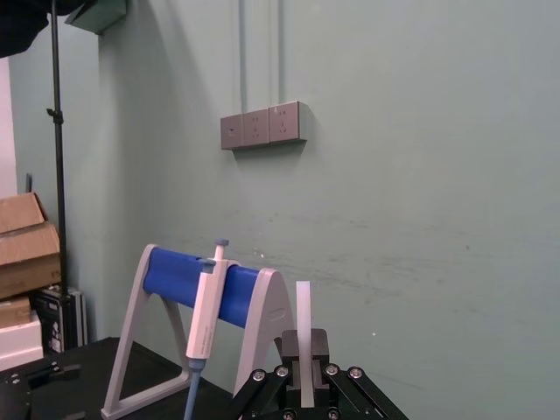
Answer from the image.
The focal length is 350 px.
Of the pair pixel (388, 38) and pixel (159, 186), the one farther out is pixel (159, 186).
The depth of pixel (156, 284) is 0.55 m.
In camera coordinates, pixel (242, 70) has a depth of 0.93 m.
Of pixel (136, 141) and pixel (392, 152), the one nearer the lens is pixel (392, 152).
